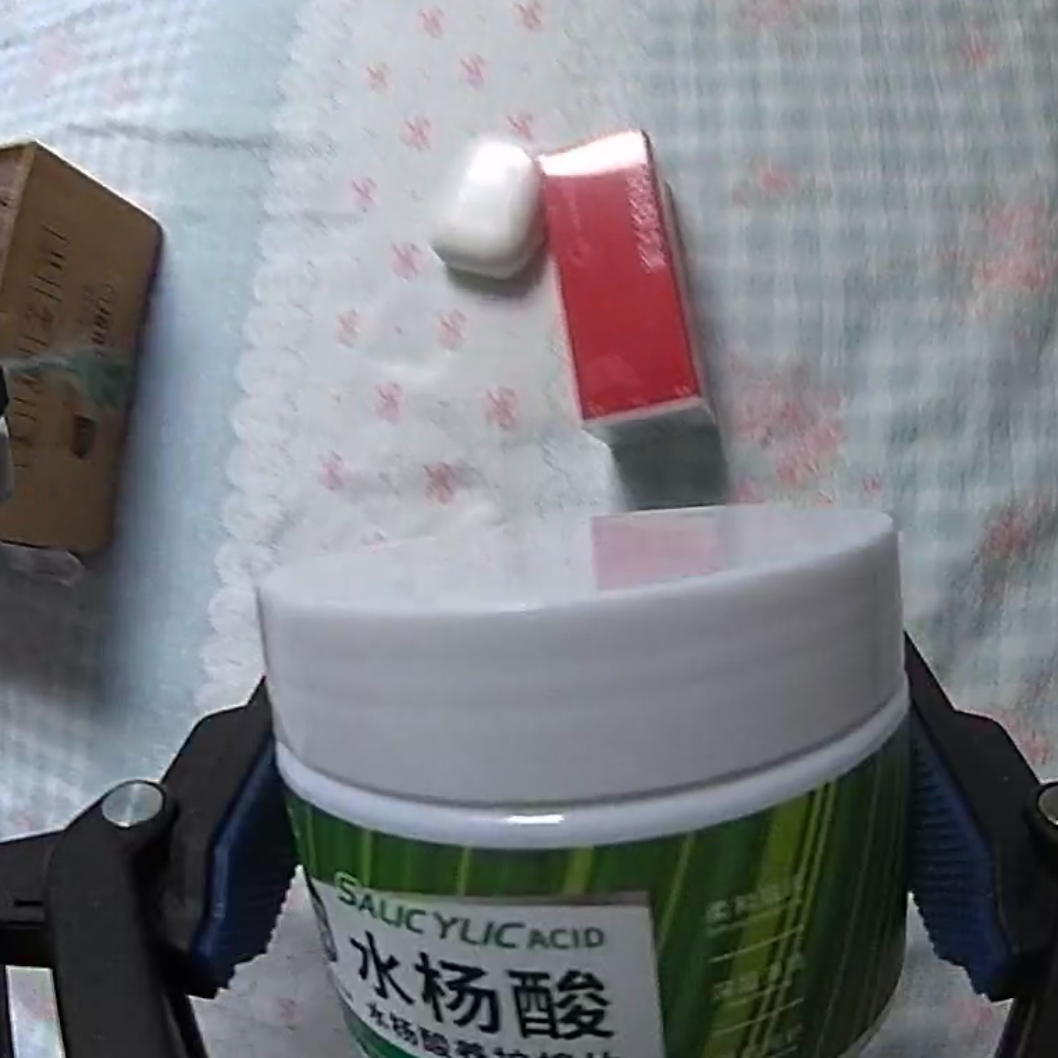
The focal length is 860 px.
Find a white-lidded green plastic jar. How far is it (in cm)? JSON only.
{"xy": [595, 772], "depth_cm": 5.8}
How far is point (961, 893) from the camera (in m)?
0.07
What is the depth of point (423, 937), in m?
0.06
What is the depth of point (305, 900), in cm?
29.4
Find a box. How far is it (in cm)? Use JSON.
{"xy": [611, 225], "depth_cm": 29.2}
